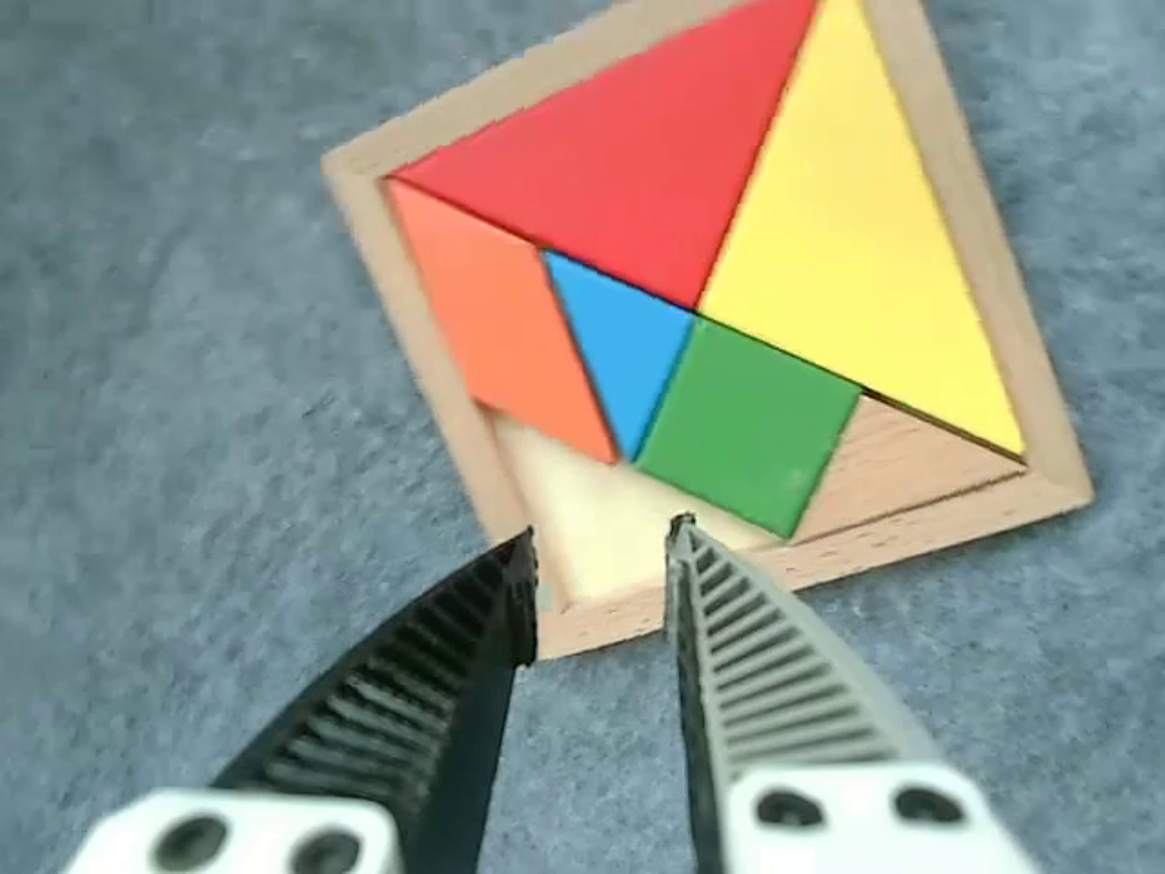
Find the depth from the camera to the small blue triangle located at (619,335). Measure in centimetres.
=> about 16.9 cm
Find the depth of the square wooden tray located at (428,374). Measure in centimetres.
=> about 17.8 cm
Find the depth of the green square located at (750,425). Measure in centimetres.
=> about 16.7 cm
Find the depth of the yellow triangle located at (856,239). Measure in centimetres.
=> about 15.7 cm
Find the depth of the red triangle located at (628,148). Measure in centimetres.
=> about 16.2 cm
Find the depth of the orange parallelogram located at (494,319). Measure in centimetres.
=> about 17.3 cm
